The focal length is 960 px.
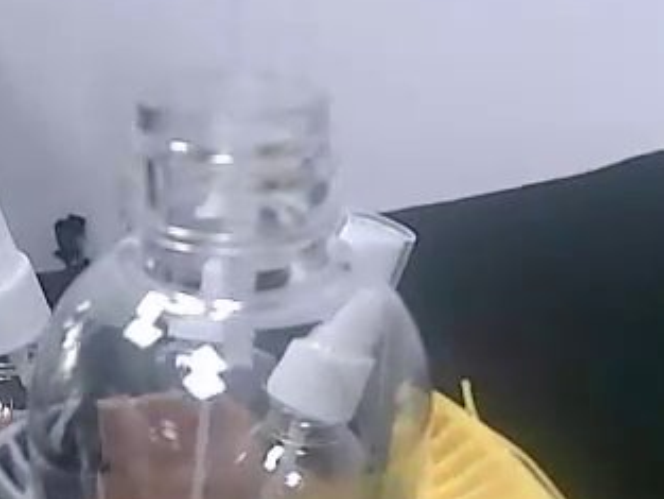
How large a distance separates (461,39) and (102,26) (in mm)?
773

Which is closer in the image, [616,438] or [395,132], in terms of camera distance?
[616,438]

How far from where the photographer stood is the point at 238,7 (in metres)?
1.231

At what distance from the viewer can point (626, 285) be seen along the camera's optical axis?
593 millimetres

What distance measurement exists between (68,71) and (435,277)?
126.8cm

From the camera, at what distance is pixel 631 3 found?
80.6 cm

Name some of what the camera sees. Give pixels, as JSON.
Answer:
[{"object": "open bottle", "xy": [217, 362]}]

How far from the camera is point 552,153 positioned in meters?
0.892

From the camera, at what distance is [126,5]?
1.459 meters

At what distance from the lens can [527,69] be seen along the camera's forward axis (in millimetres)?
900

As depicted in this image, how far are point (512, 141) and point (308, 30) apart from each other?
32.0cm

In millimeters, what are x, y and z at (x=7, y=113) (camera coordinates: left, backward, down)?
(585, -1692, -246)

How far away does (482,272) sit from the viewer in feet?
1.936

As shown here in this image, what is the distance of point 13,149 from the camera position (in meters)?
1.716

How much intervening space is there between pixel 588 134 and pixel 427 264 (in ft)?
1.076

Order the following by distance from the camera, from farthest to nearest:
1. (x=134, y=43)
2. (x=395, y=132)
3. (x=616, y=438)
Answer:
(x=134, y=43), (x=395, y=132), (x=616, y=438)

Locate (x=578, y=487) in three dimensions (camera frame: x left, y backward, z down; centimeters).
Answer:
(-9.8, -40.3, 9.5)
